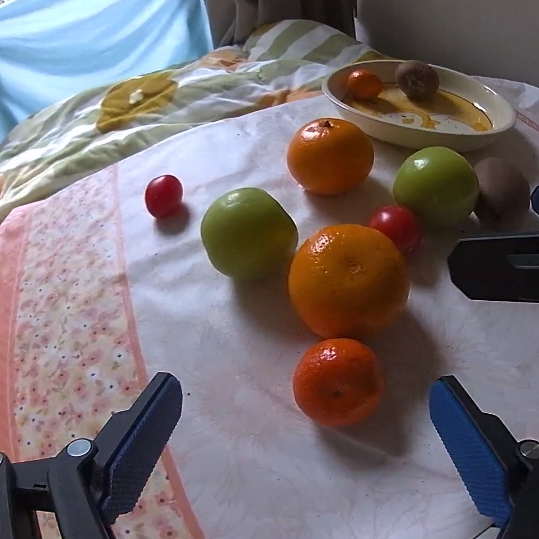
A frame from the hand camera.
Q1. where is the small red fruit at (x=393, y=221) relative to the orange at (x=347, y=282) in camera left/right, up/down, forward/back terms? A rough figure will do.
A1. right: 1 inch, up: 1 inch, forward: 2 inches

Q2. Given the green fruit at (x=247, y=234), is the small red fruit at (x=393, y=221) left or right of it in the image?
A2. right

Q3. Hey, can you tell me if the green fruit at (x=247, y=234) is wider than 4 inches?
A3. nope

